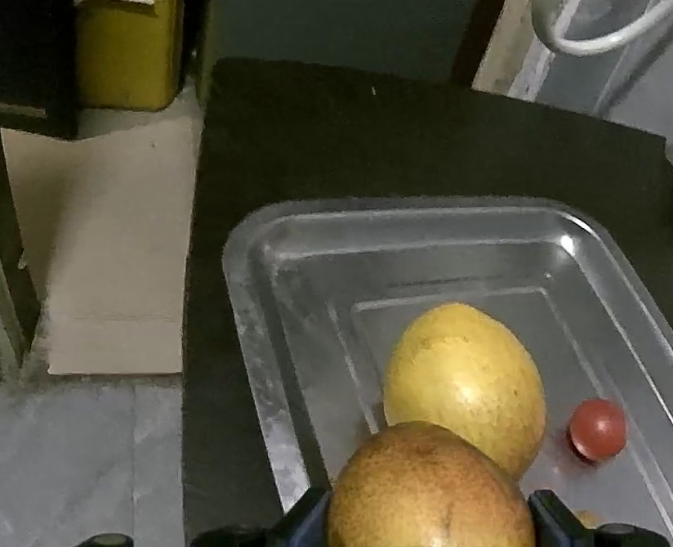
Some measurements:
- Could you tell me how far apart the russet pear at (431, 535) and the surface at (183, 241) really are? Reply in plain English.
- Somewhere around 122.2 centimetres.
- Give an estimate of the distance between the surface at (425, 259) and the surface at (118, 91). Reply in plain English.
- About 146.0 centimetres, straight-line.
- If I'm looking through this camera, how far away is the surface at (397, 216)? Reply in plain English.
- Estimated at 28.2 centimetres.
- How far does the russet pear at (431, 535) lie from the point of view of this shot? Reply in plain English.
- The camera is 11.2 centimetres from the russet pear at (431, 535).
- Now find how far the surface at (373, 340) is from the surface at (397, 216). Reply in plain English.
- About 6.7 centimetres, straight-line.
